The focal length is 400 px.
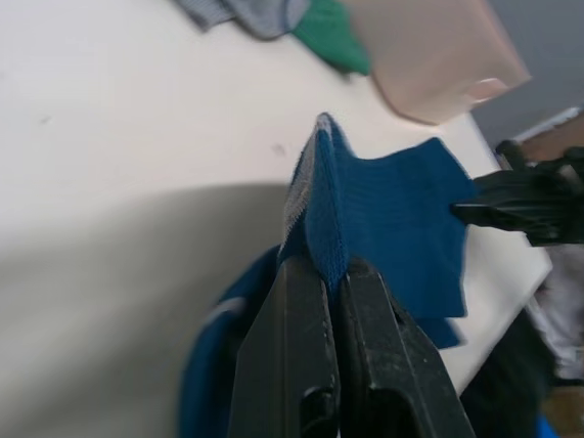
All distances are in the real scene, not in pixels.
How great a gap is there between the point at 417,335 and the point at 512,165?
0.228 m

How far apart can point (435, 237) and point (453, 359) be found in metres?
0.084

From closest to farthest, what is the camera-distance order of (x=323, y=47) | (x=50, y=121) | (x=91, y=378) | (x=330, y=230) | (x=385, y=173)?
(x=330, y=230), (x=91, y=378), (x=50, y=121), (x=385, y=173), (x=323, y=47)

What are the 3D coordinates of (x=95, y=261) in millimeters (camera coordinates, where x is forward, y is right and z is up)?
(121, -60, -13)

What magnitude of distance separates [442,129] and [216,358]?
430mm

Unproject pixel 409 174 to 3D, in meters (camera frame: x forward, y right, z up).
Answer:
(0.211, 0.061, 0.023)

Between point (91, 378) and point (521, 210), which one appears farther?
point (521, 210)

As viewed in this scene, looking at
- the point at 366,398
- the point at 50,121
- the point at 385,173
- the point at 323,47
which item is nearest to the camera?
the point at 366,398

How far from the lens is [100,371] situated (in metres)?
0.108

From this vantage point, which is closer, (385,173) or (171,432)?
(171,432)

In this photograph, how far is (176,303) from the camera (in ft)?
0.435

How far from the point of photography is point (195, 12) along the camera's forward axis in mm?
208

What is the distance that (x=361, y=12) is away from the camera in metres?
0.362

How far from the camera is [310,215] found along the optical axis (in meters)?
0.086

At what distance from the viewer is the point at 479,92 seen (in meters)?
0.402

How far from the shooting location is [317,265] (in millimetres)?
78

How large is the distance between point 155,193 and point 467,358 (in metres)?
0.226

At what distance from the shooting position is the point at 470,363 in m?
0.264

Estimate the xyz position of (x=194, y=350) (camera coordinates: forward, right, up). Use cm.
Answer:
(12.8, -3.1, -4.2)

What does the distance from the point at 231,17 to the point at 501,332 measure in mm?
308

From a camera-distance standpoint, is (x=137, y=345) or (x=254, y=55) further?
(x=254, y=55)

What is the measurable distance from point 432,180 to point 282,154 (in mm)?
80

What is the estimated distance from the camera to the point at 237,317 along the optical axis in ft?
0.436
